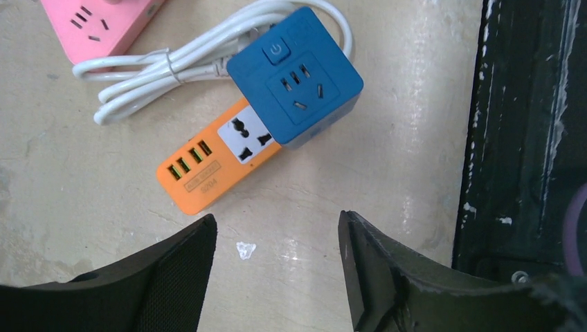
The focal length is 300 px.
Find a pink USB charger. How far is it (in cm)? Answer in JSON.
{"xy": [98, 25], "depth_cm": 22.8}
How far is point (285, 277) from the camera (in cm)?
26.2
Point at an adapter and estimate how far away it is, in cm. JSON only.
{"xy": [298, 81], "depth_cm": 16.8}
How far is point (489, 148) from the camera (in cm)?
24.6
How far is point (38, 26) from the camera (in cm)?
26.5
